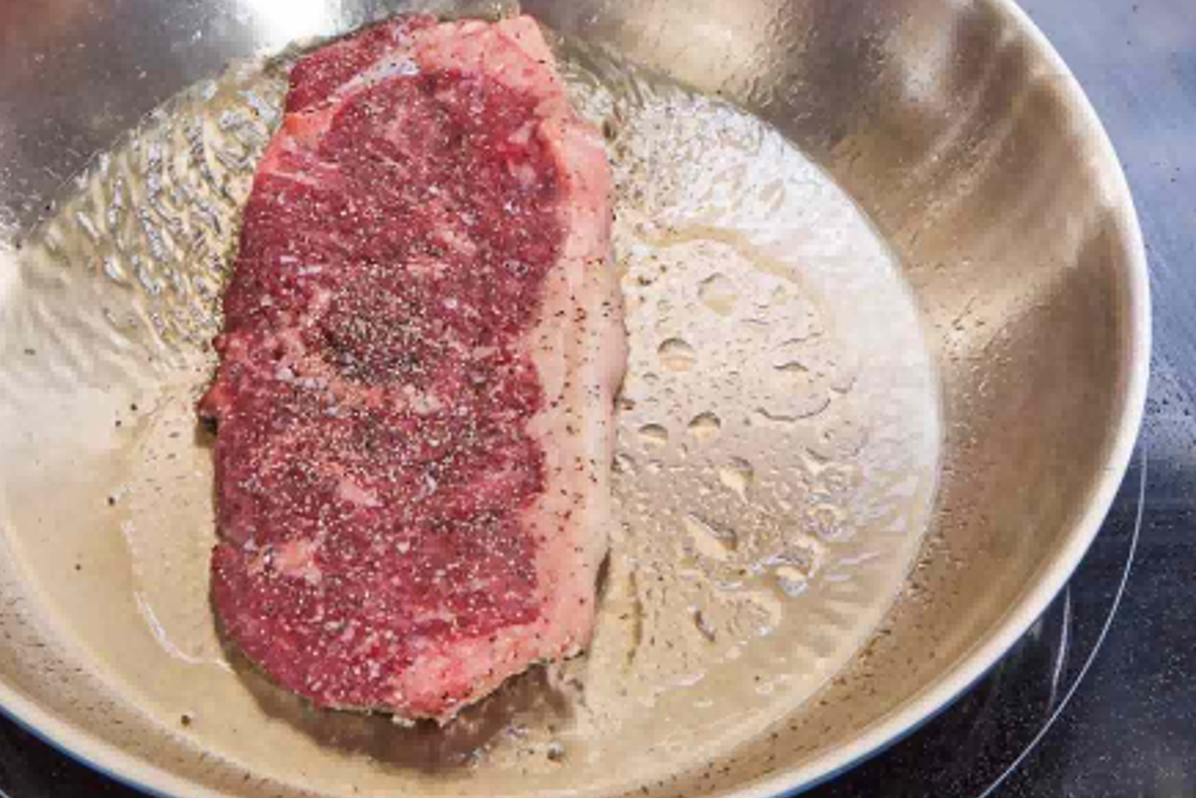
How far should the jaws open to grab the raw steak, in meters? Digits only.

0.089

